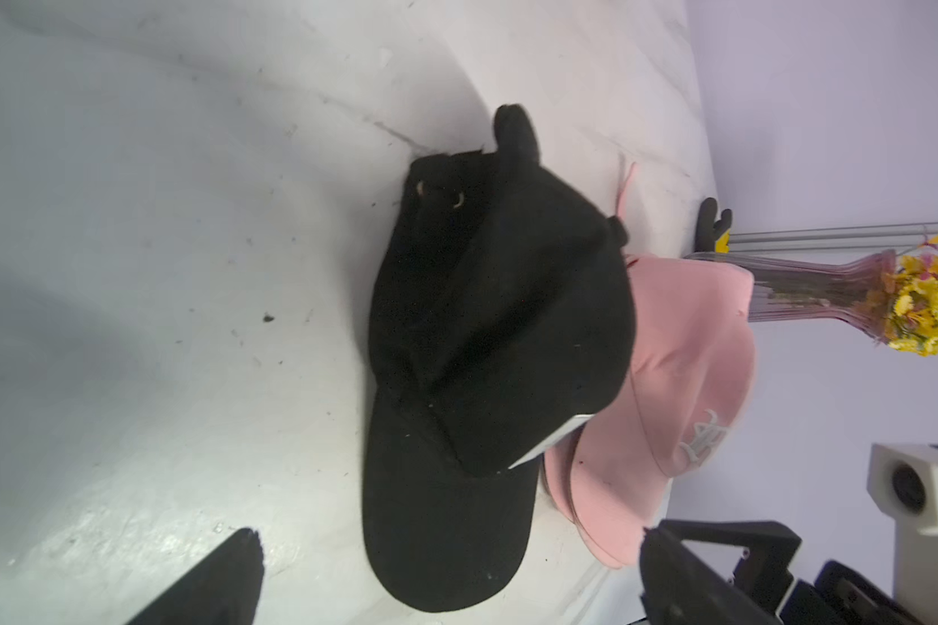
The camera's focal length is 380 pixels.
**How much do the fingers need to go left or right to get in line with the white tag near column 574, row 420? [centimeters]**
5.6 to the right

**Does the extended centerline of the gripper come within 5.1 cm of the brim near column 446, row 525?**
No.

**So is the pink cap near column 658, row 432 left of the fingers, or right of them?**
right

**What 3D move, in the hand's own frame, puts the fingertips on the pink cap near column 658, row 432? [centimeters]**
15.9 to the right, 11.1 down, 17.3 forward

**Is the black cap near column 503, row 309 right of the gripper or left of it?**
right

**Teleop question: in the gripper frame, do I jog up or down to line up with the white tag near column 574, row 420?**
down

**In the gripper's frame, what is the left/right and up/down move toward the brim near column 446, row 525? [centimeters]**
0.5 to the left, 10.9 down

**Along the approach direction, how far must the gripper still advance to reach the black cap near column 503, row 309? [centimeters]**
7.5

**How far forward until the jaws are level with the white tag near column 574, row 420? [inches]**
3.2

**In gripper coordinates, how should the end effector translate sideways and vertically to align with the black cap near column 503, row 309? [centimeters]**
1.9 to the right, 2.9 up

